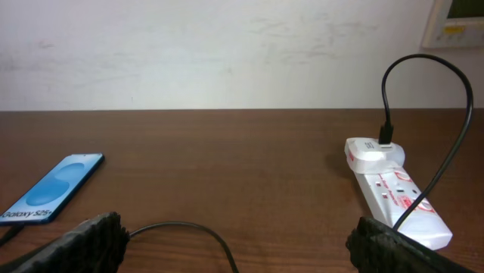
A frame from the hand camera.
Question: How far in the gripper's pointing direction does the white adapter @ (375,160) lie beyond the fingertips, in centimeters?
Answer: Approx. 21.6 centimeters.

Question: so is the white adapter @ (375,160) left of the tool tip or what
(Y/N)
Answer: N.

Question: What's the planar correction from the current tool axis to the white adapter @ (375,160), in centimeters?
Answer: Right: 18.2 centimeters, down: 9.7 centimeters.

